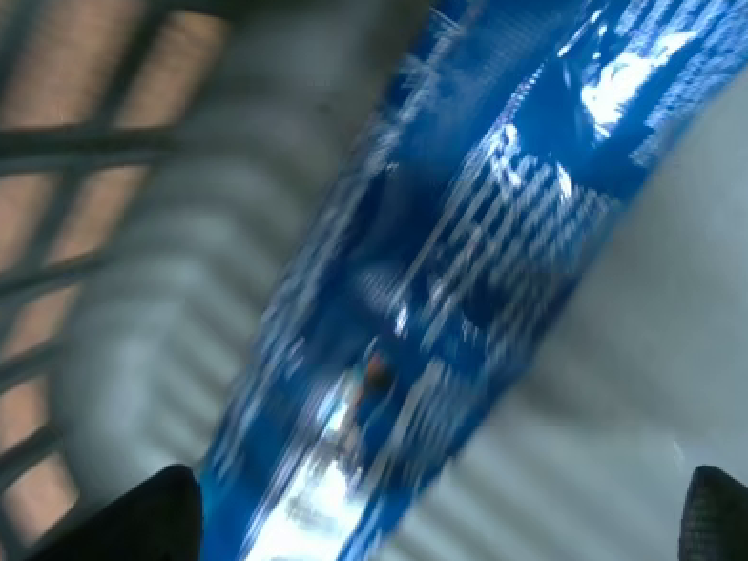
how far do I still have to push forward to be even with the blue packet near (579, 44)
2.2 inches.
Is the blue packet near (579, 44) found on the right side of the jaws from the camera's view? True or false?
True.
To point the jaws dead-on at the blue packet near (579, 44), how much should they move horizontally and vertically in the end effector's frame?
Right by 1.1 inches, up by 2.4 inches.
